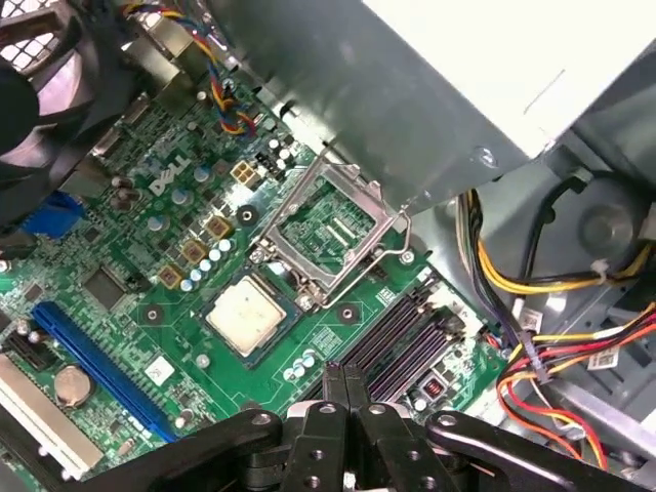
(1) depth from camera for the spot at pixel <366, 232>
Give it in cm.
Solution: 21.8 cm
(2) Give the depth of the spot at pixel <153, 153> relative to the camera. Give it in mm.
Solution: 223 mm
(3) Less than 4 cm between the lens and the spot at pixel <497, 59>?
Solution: Nope
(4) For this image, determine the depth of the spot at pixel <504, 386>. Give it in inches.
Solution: 8.3 in
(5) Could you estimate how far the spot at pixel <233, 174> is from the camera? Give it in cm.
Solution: 20.8 cm
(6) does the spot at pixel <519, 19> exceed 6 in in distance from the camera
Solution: Nope
